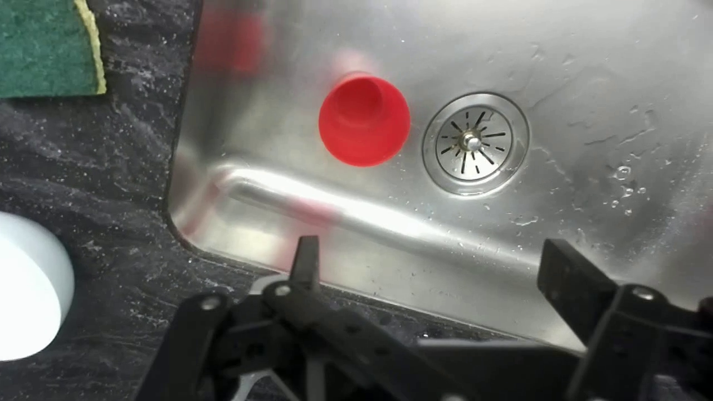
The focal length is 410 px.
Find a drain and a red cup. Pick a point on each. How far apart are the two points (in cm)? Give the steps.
Drain: at (476, 140), depth: about 43.3 cm
Red cup: at (365, 117), depth: about 41.8 cm
Gap in the image plane: about 12.0 cm
Depth gap = 43.3 - 41.8 = 1.5 cm
Total distance = sqrt(gap in the image plane^2 + depth gap^2) = sqrt(12.0^2 + 1.5^2) = 12.1 cm
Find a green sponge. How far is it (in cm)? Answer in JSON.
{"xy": [50, 60], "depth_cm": 24.4}
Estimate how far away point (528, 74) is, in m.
0.401
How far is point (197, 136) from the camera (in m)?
0.356
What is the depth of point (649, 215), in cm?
47.1
